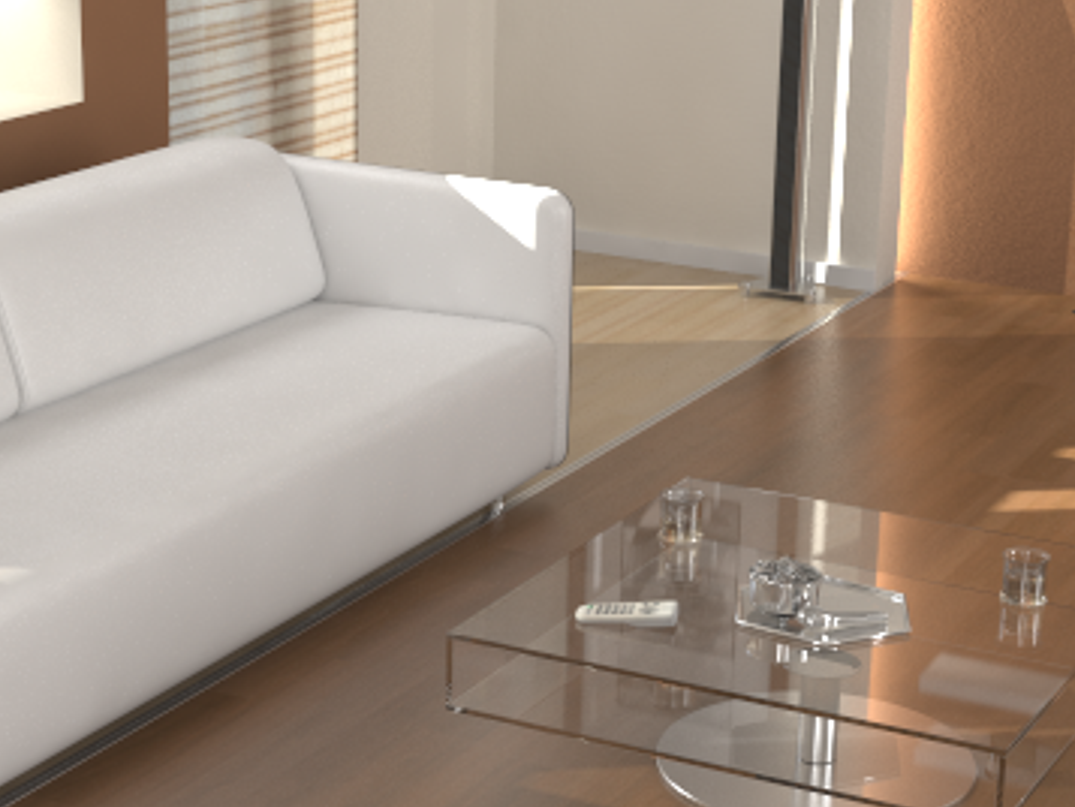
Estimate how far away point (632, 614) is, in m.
4.168
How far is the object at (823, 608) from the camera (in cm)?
424.4
